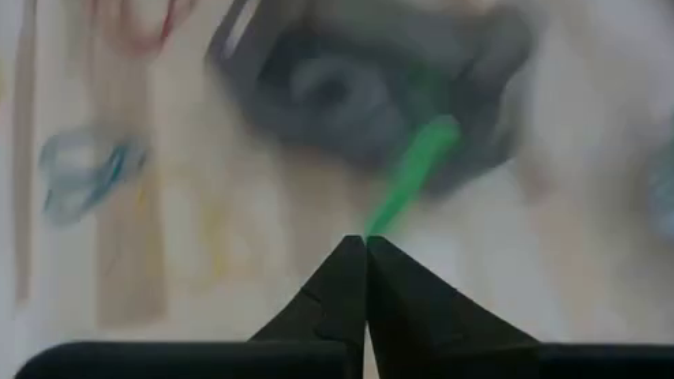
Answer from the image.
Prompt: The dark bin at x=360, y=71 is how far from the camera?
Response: About 36.6 cm from the camera.

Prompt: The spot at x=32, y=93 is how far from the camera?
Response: About 33.8 cm from the camera.

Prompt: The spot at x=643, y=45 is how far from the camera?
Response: About 39.9 cm from the camera.

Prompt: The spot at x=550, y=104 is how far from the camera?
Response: About 37.1 cm from the camera.

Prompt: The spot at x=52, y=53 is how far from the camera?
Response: About 35.1 cm from the camera.

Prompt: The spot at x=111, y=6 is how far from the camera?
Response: About 37.1 cm from the camera.

